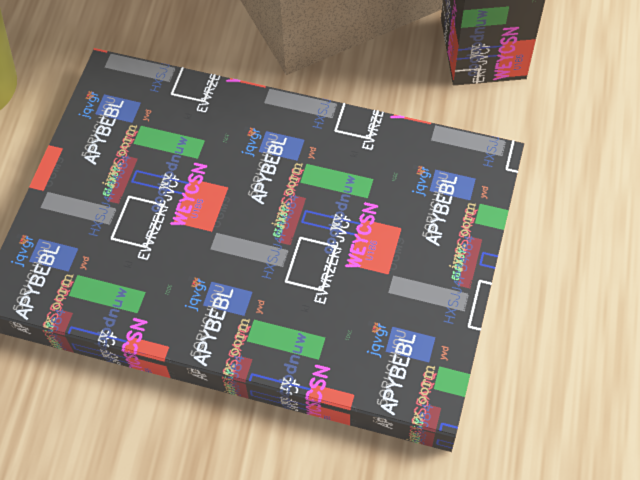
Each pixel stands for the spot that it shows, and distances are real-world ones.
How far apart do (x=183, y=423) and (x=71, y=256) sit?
0.306ft

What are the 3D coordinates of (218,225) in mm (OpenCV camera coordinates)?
(-47, -7, 527)

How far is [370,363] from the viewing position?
1.619 feet

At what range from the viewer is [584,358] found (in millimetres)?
516

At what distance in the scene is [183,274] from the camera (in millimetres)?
516

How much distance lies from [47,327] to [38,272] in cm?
2.8

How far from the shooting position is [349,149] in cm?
54.6

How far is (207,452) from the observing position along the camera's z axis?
49.8 cm

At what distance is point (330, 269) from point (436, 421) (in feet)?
0.28

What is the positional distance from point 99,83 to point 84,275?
108mm

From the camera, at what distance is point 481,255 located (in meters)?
0.52

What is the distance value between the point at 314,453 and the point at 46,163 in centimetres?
19.1

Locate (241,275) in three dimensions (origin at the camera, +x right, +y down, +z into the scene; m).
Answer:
(-0.036, 0.016, 0.515)

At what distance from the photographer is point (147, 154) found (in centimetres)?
54.7

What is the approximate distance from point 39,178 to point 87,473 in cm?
14.4

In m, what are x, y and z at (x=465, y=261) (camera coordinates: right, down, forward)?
(0.067, 0.010, 0.516)

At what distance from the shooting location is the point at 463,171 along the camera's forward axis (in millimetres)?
539

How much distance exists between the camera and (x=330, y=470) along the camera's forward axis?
493 mm
